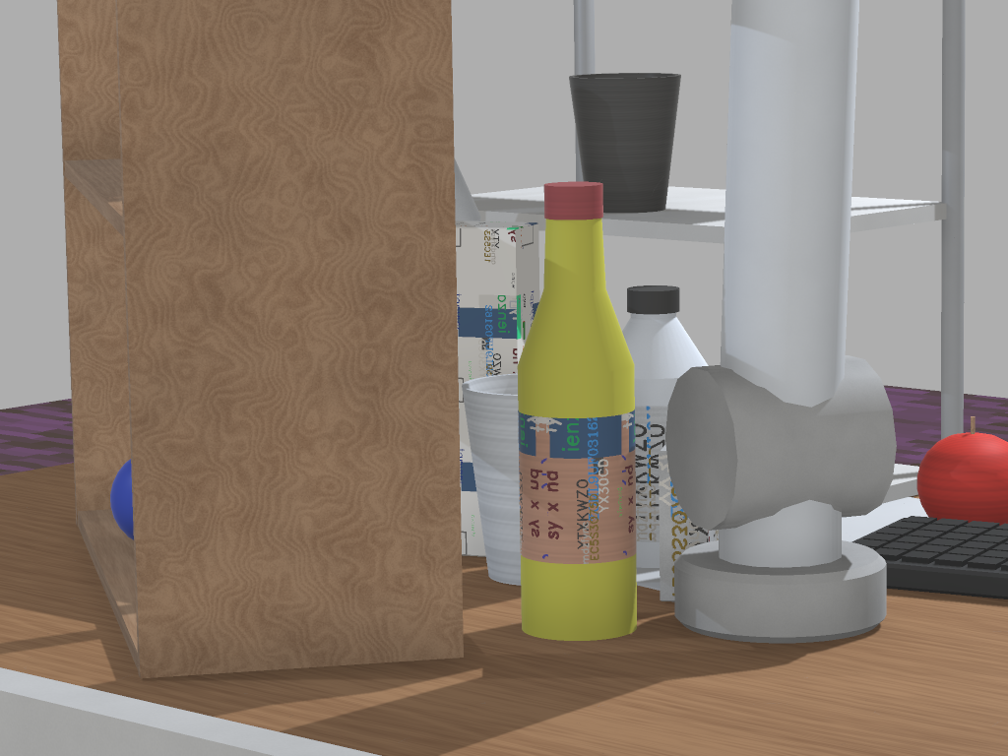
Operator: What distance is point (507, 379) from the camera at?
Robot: 178cm
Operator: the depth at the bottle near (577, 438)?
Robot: 158cm
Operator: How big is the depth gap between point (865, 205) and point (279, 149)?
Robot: 47cm
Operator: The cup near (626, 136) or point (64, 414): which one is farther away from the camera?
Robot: point (64, 414)
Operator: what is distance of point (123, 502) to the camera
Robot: 178cm
